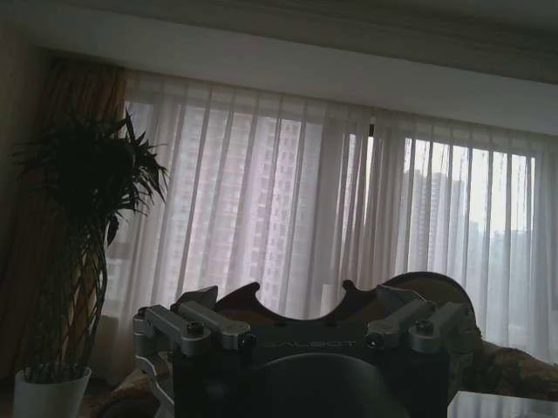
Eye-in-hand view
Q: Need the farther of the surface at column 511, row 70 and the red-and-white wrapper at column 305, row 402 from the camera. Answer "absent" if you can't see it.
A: absent
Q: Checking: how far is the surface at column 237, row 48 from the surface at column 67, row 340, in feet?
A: 7.2
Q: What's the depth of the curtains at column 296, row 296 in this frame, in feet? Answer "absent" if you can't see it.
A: 8.5
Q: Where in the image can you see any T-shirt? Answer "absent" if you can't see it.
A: absent
